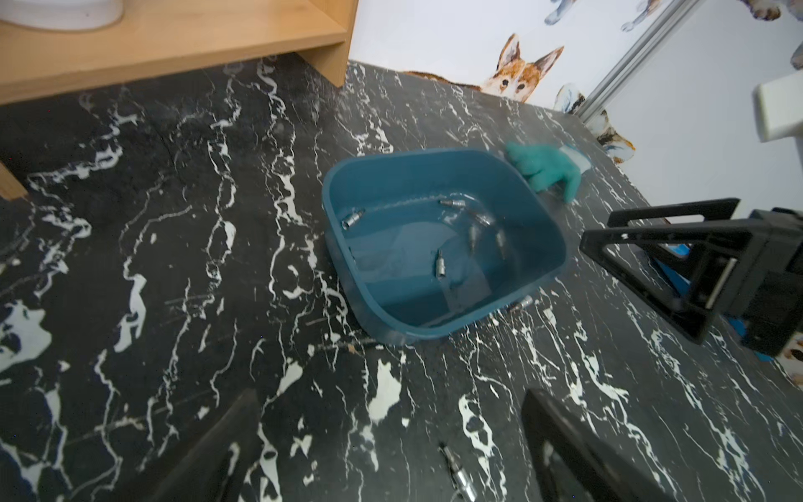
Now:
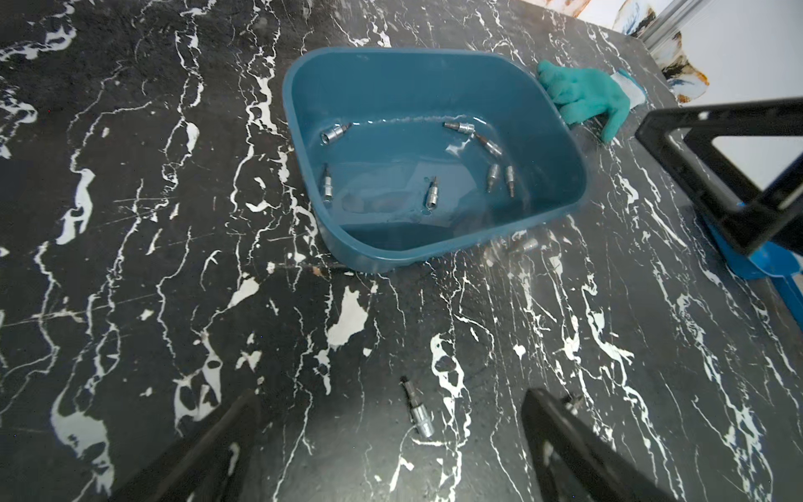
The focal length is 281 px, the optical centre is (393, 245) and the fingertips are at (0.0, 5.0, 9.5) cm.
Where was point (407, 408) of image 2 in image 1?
[448, 473]
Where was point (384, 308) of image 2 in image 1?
[414, 377]
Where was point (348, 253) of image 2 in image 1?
[379, 329]
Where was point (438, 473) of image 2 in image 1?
out of view
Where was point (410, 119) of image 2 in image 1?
[411, 201]
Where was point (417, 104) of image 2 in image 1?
[417, 188]
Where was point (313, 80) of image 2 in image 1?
[343, 182]
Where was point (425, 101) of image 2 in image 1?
[423, 186]
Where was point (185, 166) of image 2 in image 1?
[227, 262]
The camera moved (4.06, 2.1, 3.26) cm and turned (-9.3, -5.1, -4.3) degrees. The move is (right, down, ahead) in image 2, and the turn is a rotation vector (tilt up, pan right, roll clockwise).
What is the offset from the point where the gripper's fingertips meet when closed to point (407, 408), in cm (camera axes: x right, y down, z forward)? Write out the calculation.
Same point in image 1: (448, 473)
Lens distortion: small
With the camera's turn undone = (448, 473) rotated by (9.3, 5.1, 4.3) degrees = (453, 413)
Parallax in x = 453 - 407 = 46 px
Pixels from centre = 453 - 393 = 60 px
Depth = (focal length · move right - pixels from centre · move ahead) / parallax = (281 · 4.06 - 60 · 3.26) / 46 = (1140.86 - 195.6) / 46 = 945.26 / 46 = 20.5 cm
Right of the camera ≈ 1.0 cm
Down from the camera ≈ 11.1 cm
From the fingertips = (right, down, depth) - fingertips = (1.0, 11.1, 20.5) - (0.0, 5.0, 9.5) = (1.0, 6.1, 11.0) cm
Between the fingers? no
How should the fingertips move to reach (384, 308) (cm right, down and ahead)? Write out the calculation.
Same point in image 1: (414, 377)
Lens distortion: small
With the camera's turn undone = (414, 377) rotated by (9.3, 5.1, 4.3) degrees = (430, 328)
Parallax in x = 430 - 384 = 46 px
Pixels from centre = 430 - 393 = 37 px
Depth = (focal length · move right - pixels from centre · move ahead) / parallax = (281 · 4.06 - 37 · 3.26) / 46 = (1140.86 - 120.62) / 46 = 1020.24 / 46 = 22.2 cm
Right of the camera ≈ -0.7 cm
Down from the camera ≈ 4.7 cm
From the fingertips = (right, down, depth) - fingertips = (-0.7, 4.7, 22.2) - (0.0, 5.0, 9.5) = (-0.7, -0.3, 12.7) cm
Between the fingers? no
